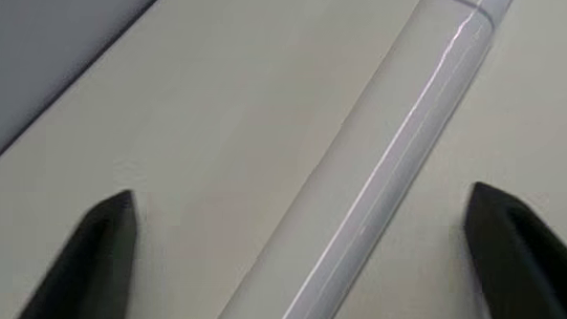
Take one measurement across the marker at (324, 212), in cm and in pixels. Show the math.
Real size ≈ 1.7 cm
Opposite edges: (296, 195), (376, 243)
Apparent size = √((376 − 296)² + (243 − 195)²) = 93 px
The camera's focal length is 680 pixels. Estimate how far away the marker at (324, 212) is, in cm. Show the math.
Distance = focal length × real size ÷ apparent size = 680 × 1.7 ÷ 93 = 12.4 cm
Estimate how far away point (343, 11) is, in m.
0.154
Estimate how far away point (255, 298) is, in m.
0.114
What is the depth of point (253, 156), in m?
0.141
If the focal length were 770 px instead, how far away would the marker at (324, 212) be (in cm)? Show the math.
Distance = focal length × real size ÷ apparent size = 770 × 1.7 ÷ 93 = 14.1 cm
